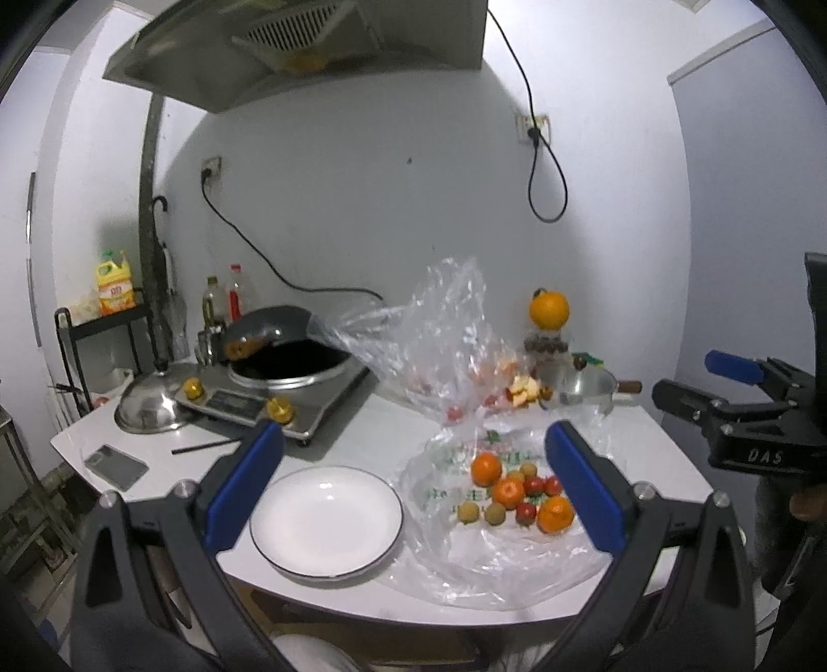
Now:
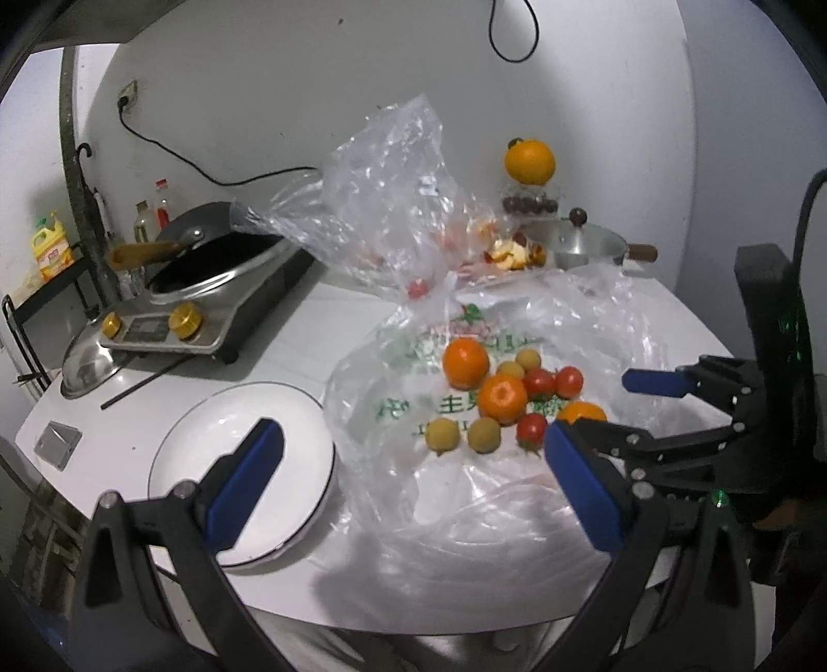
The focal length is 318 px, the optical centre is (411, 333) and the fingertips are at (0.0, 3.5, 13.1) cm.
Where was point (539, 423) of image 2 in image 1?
[531, 509]
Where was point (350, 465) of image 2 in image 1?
[417, 520]
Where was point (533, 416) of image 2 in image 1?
[528, 505]
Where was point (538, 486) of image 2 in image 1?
[528, 544]
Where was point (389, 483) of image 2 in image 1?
[437, 535]
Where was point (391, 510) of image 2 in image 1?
[437, 550]
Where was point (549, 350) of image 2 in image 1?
[543, 464]
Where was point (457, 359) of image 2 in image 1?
[481, 466]
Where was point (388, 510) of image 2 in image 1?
[436, 549]
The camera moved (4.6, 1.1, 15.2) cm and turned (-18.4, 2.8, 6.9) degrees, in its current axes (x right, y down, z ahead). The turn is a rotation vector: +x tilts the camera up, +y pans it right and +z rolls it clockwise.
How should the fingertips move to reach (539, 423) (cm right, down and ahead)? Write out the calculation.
Match in image 1: (531, 509)
Lens distortion: too large to triangulate
Estimated depth ≈ 21.9 cm
Right of the camera ≈ 9.6 cm
Down from the camera ≈ 6.7 cm
From the fingertips = (right, down, depth) - fingertips = (9.6, 6.7, 21.9) - (0.0, 3.5, 13.1) = (9.6, 3.2, 8.8) cm
Would closing now pinch that exact spot? no
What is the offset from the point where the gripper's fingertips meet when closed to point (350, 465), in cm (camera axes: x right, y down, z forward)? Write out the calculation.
Match in image 1: (417, 520)
Lens distortion: too large to triangulate
Estimated depth ≈ 17.9 cm
Right of the camera ≈ -3.8 cm
Down from the camera ≈ 8.0 cm
From the fingertips = (right, down, depth) - fingertips = (-3.8, 8.0, 17.9) - (0.0, 3.5, 13.1) = (-3.8, 4.5, 4.8) cm
Would closing now pinch that exact spot? no
